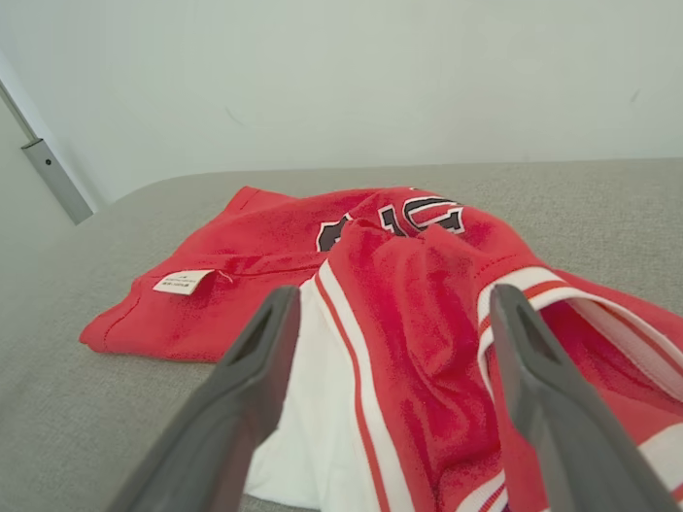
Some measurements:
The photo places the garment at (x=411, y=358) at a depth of 19.0 centimetres.
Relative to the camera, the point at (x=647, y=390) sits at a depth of 15.7 centimetres.
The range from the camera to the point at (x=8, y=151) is 95.1 centimetres.
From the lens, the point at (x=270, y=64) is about 65.5 centimetres away.
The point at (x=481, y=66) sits 51.5 centimetres from the camera.
